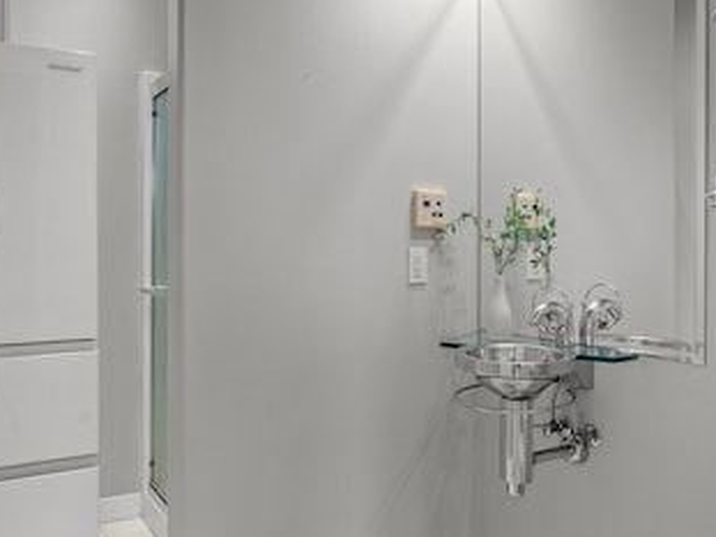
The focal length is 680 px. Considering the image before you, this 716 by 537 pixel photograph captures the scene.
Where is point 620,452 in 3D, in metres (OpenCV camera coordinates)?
(0.74, 0.52, 1.95)

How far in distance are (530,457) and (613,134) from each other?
94 centimetres

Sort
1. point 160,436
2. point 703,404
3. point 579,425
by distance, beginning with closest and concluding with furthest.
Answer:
point 703,404, point 579,425, point 160,436

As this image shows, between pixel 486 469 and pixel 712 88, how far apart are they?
1.42m

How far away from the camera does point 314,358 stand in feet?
6.98

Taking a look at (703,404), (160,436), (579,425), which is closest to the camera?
(703,404)

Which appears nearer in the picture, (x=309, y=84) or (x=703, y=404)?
(x=703, y=404)

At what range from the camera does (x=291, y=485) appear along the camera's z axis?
2090 millimetres

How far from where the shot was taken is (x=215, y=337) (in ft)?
6.42

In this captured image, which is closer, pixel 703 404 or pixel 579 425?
pixel 703 404

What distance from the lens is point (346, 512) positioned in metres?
2.19

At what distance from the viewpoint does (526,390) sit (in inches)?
74.9

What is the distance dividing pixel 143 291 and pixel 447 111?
1.65 metres

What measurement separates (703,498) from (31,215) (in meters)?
2.22

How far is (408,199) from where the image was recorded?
7.50ft

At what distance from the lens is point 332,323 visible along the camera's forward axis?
7.08 feet

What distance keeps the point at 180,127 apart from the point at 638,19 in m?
1.30

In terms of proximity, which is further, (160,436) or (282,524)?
(160,436)

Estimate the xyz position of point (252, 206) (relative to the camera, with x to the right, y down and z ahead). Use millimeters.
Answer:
(-316, -184, 2006)

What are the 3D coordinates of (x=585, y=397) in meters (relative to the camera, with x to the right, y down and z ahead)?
(0.67, 0.38, 2.04)

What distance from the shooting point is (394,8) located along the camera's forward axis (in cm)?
225

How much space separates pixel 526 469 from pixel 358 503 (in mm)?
587

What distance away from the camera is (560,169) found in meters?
2.13
